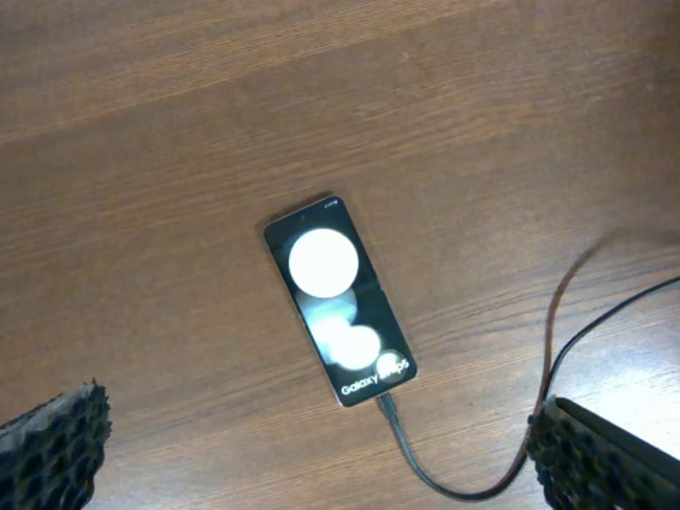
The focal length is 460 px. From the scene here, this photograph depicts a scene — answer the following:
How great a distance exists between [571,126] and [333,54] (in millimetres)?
210

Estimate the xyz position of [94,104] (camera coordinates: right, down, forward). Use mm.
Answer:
(-206, -127, 379)

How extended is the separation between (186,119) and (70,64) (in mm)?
109

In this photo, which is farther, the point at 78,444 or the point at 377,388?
the point at 377,388

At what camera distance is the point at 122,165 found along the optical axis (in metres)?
0.380

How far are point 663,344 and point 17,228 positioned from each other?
556 mm

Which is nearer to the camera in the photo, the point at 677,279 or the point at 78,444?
the point at 78,444

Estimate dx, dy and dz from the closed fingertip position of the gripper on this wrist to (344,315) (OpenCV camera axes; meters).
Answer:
(0.007, 0.016, 0.284)

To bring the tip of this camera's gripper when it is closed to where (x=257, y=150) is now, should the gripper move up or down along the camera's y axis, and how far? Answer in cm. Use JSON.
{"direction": "up", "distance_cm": 12.1}

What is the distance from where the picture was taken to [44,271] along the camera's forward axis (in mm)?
378

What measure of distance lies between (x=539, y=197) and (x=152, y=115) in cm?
33.2

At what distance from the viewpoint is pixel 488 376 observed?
15.36 inches

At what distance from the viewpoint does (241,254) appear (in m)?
0.383

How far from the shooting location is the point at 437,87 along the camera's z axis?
0.388m

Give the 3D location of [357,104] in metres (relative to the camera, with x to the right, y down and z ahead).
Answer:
(0.015, -0.126, 0.386)

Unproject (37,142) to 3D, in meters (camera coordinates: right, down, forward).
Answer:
(-0.254, -0.095, 0.377)

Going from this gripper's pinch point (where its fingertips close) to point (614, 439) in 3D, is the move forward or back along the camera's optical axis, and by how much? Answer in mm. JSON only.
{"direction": "back", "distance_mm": 19}

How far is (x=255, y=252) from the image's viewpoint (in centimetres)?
38.3

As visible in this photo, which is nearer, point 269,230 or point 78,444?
point 78,444

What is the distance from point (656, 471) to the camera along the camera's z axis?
0.219ft

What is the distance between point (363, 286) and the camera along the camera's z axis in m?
0.381

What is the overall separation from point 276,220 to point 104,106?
6.86 inches

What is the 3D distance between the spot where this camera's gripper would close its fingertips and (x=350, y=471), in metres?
0.328

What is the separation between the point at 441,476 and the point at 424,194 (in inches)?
9.40

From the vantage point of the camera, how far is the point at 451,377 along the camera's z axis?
389mm
